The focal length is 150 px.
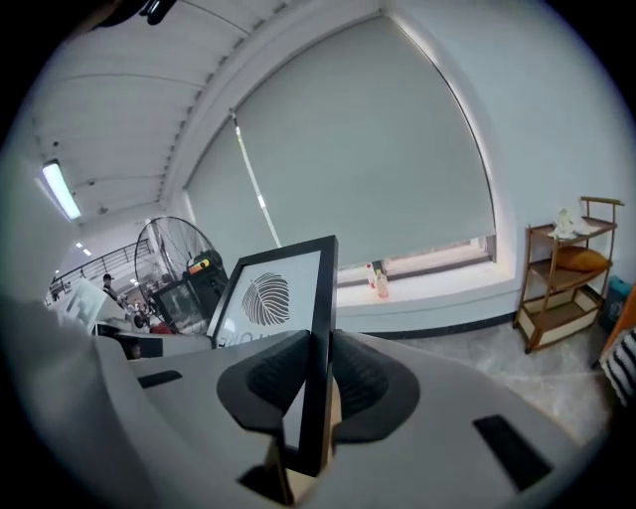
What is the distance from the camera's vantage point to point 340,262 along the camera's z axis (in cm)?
136.7

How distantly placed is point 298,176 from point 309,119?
1.687ft

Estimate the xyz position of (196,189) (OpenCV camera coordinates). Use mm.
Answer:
(-2151, -1131, 2091)

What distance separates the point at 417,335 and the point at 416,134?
5.037 feet

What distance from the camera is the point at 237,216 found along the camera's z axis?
70.83 inches

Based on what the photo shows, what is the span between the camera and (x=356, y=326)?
49.34 inches

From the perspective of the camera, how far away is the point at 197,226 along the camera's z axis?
2.42 m

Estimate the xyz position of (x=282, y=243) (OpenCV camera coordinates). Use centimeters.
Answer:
(-39.5, -11.8, 159.7)

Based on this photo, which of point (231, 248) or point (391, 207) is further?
point (231, 248)

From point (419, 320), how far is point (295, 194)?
4.934 feet

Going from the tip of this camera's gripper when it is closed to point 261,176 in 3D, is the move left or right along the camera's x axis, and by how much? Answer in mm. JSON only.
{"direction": "left", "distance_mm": 598}

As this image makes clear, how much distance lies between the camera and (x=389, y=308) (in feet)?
3.46

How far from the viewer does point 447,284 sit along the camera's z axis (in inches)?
36.45

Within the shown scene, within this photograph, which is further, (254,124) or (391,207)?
(254,124)

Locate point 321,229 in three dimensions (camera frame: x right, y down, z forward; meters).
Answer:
(0.019, -0.223, 1.341)

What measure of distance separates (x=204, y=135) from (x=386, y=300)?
9.726 feet

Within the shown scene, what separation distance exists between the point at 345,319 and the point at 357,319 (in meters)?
0.11

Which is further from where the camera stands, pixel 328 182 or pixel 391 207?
pixel 328 182

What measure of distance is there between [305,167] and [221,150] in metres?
1.39

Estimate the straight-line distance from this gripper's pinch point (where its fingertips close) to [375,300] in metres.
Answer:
1.16

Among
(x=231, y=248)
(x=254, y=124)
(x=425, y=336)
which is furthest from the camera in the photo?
(x=231, y=248)

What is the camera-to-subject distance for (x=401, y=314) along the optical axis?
1035 mm

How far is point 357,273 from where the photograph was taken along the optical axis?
148.5cm

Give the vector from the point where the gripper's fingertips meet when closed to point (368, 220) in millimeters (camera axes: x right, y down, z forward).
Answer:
(391, -319, 1034)

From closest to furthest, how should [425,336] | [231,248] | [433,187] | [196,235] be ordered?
[433,187]
[425,336]
[231,248]
[196,235]

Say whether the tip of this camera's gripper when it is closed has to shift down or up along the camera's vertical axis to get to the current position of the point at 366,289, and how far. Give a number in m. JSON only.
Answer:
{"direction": "down", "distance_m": 0.275}

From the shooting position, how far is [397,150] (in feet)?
2.88
